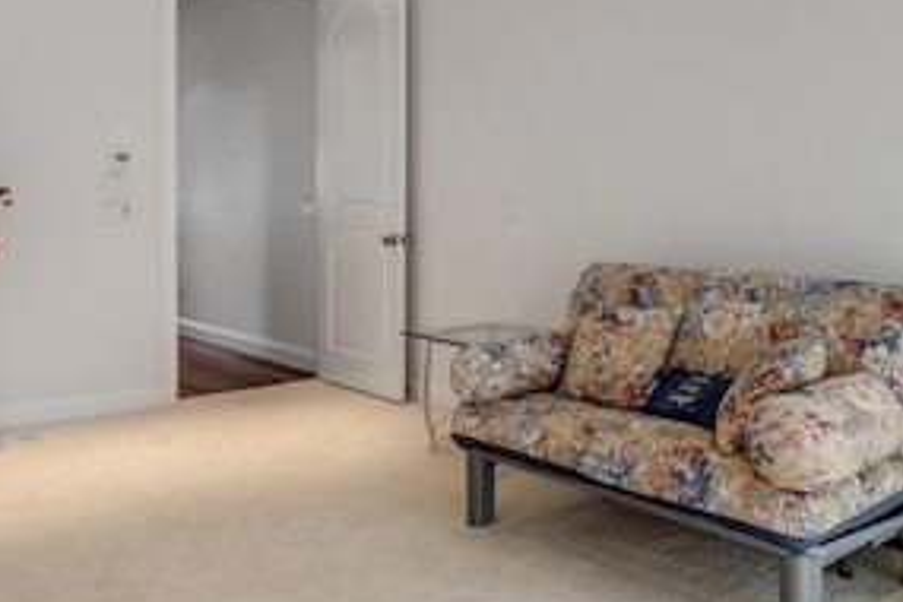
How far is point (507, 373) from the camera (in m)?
3.319
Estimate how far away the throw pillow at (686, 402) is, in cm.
307.6
